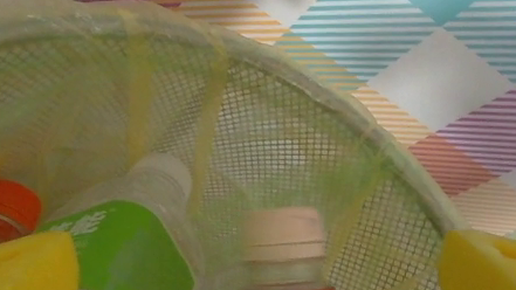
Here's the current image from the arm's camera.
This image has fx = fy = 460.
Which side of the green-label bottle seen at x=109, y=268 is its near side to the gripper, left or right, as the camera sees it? right
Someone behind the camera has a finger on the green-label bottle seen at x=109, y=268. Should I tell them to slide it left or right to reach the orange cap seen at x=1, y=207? left
